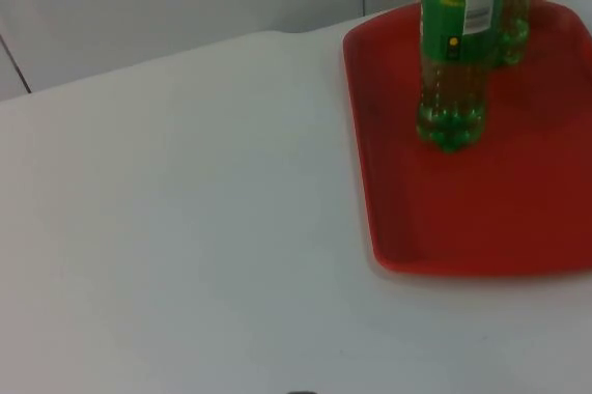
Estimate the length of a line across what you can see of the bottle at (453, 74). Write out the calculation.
Actual span ≈ 5.4 cm
Edge pixels: (422, 74), (487, 76)
Apparent span = √((487 − 422)² + (76 − 74)²) = 65 px
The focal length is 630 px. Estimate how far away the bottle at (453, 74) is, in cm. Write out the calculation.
Distance = focal length × actual span / apparent span = 630 × 5.4 / 65 = 52.3 cm
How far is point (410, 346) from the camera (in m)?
0.455
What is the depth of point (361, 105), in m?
0.622
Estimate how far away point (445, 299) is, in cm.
48.0
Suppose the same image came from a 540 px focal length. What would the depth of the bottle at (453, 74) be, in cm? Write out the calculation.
Distance = focal length × actual span / apparent span = 540 × 5.4 / 65 = 44.9 cm
